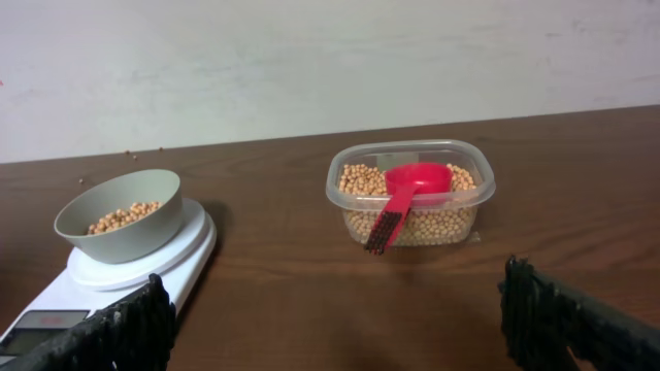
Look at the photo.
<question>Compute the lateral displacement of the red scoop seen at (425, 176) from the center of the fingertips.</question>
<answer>97 millimeters to the right</answer>
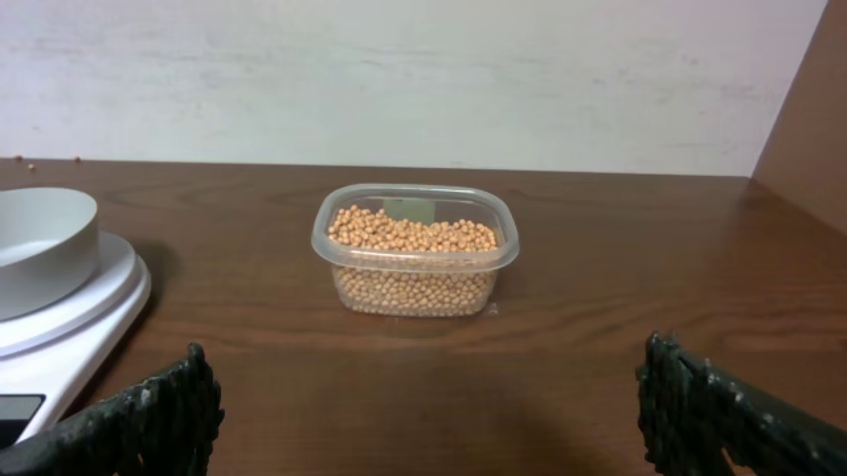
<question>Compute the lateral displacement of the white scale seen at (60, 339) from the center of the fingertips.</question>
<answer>239 millimeters to the left</answer>
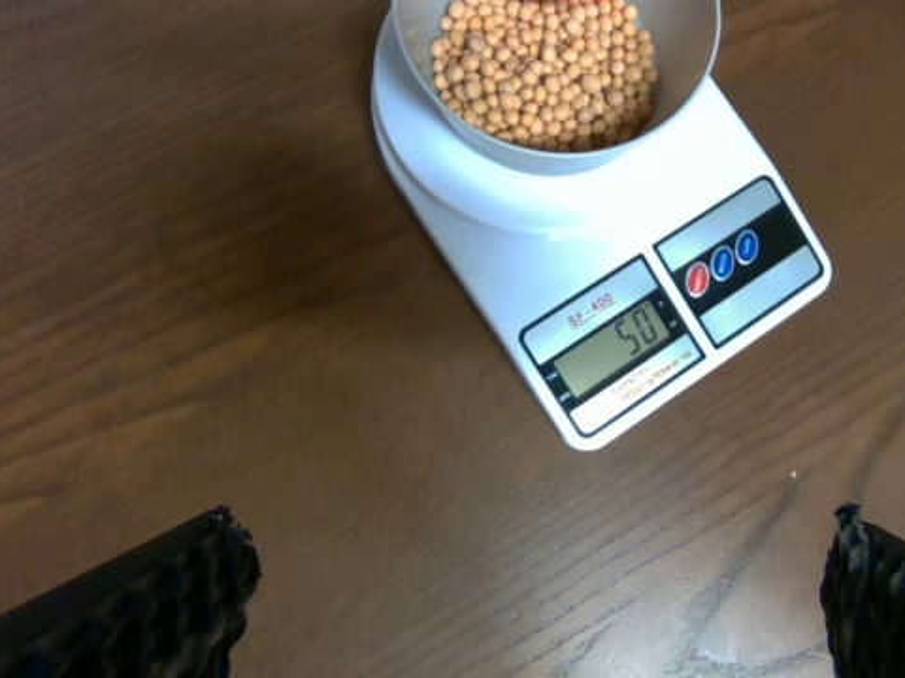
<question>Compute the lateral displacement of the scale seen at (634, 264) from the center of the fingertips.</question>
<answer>40 millimeters to the right</answer>
